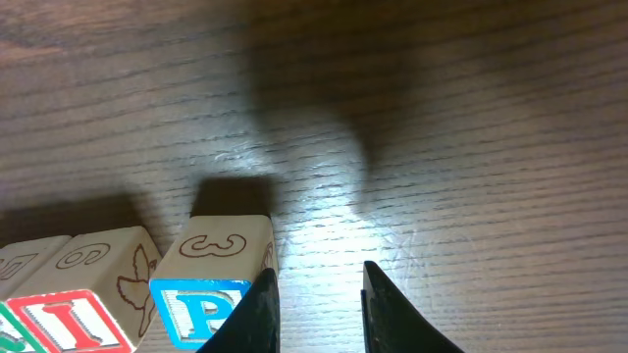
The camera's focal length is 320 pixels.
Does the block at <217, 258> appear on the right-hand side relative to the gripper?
No
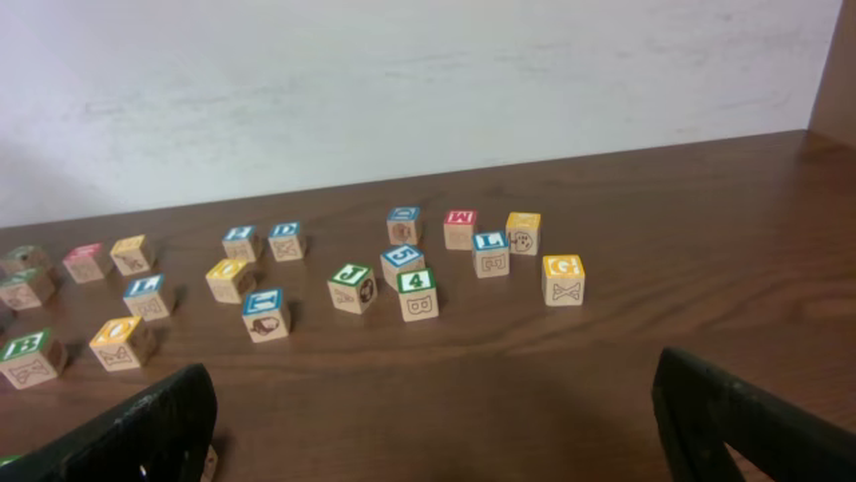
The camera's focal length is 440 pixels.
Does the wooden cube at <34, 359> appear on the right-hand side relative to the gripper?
No
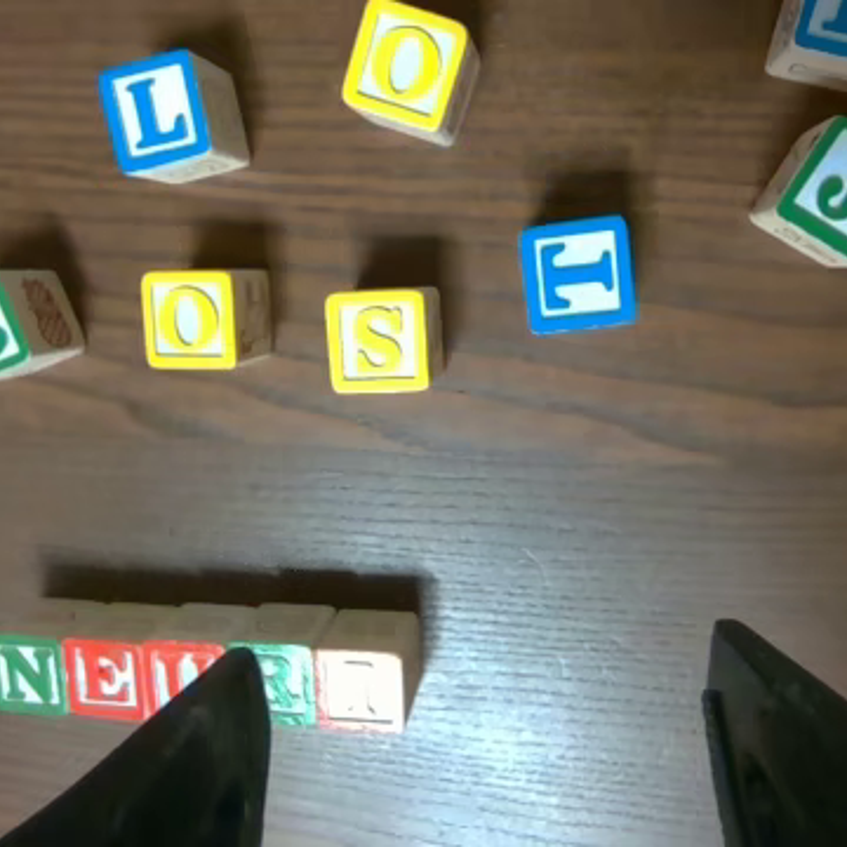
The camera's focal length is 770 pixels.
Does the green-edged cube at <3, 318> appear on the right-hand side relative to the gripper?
No
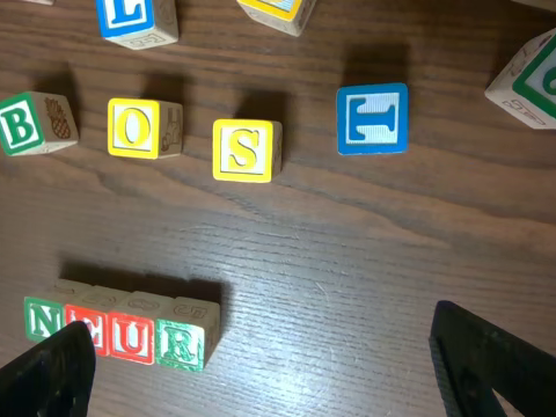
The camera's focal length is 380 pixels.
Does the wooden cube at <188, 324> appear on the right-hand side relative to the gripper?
No
